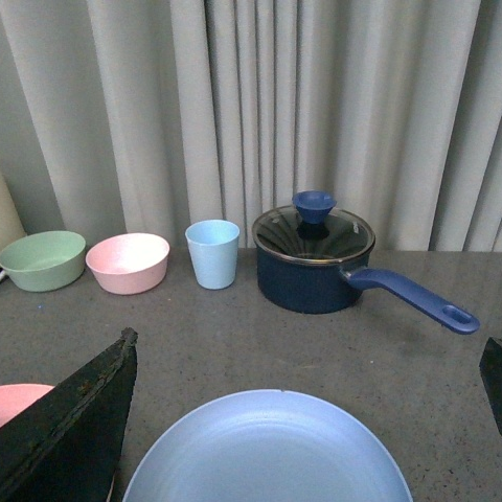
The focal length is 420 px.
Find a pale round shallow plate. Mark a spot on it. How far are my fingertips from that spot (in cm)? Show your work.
Where the fingertips would meet: at (304, 349), depth: about 10.0 cm
Pale round shallow plate: at (253, 445), depth: about 37.9 cm
Ahead = object depth - fingertip depth = 37.9 - 10.0 = 27.9 cm
Right of the fingertips: about -2.4 cm
Down from the fingertips: about 15.0 cm
Total distance = sqrt(ahead^2 + right^2 + down^2) = sqrt(27.9^2 + (-2.4)^2 + 15.0^2) = 31.8 cm
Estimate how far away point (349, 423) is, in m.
0.38
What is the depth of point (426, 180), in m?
0.65
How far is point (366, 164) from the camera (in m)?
0.65
